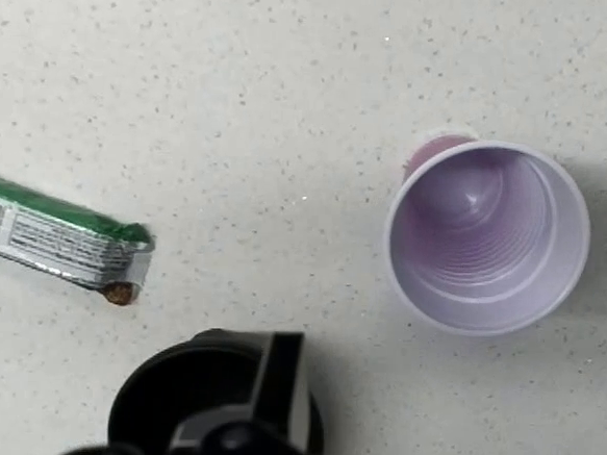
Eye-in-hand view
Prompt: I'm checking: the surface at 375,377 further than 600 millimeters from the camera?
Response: No

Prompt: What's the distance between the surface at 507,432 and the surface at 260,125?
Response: They're about 251 millimeters apart.

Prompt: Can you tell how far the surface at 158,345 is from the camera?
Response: 481 millimeters.

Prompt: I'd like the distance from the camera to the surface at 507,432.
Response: About 483 millimeters from the camera.

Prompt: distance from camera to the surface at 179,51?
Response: The camera is 432 millimeters from the surface at 179,51.

